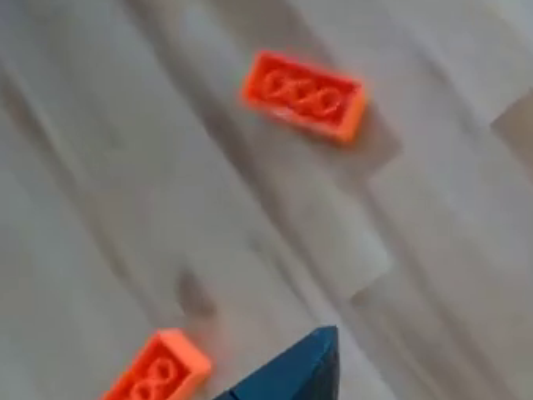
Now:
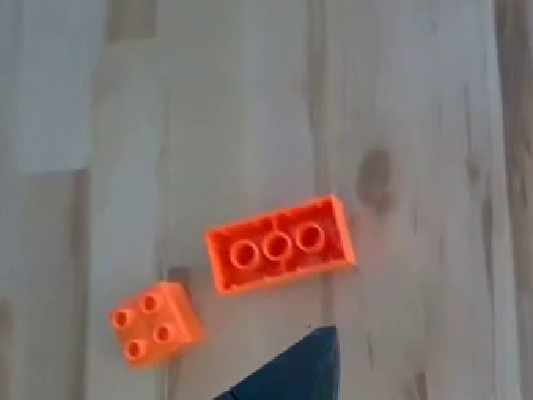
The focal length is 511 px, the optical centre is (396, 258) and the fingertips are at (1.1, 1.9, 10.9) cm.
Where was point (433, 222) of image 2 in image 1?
[252, 303]
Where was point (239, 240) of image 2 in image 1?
out of view
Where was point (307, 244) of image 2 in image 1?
[165, 376]
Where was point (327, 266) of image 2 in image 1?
[185, 383]
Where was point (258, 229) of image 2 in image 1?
[124, 389]
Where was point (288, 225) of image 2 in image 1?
[144, 371]
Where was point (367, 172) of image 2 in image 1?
[184, 293]
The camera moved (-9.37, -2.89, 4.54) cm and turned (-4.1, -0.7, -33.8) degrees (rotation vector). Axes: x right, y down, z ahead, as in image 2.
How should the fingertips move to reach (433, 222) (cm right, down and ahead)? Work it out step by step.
Same point in image 1: (252, 303)
Lens distortion: small
Without the rotation = (252, 303) rotated by (4.1, 0.7, 33.8) degrees = (268, 183)
Parallax in x = 268 - 433 = -165 px
Pixels from centre = 268 - 396 = -128 px
Depth = (focal length * move right - pixels from centre * move ahead) / parallax = (511 * (-9.37) - (-128) * 4.54) / (-165) = (-4788.07 - (-581.12)) / (-165) = -4206.95 / (-165) = 25.5 cm
Right of the camera = (x - centre x) * depth / focal length = (433 - 396) * 25.5 / 511 = 1.8 cm
Down from the camera = (y - centre y) * depth / focal length = (222 - 258) * 25.5 / 511 = -1.8 cm
From the fingertips = (right, down, depth) - fingertips = (1.8, -1.8, 25.5) - (1.1, 1.9, 10.9) = (0.7, -3.7, 14.6) cm
Between the fingers? no
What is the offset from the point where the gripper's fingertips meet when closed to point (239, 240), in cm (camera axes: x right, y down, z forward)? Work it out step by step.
Same point in image 1: out of view, so can't triangulate
Depth ≈ 24.5 cm
Right of the camera = (x - centre x) * depth / focal length = (239 - 396) * 24.5 / 511 = -7.5 cm
Down from the camera = (y - centre y) * depth / focal length = (240 - 258) * 24.5 / 511 = -0.9 cm
From the fingertips = (right, down, depth) - fingertips = (-7.5, -0.9, 24.5) - (1.1, 1.9, 10.9) = (-8.6, -2.8, 13.6) cm
Between the fingers? no
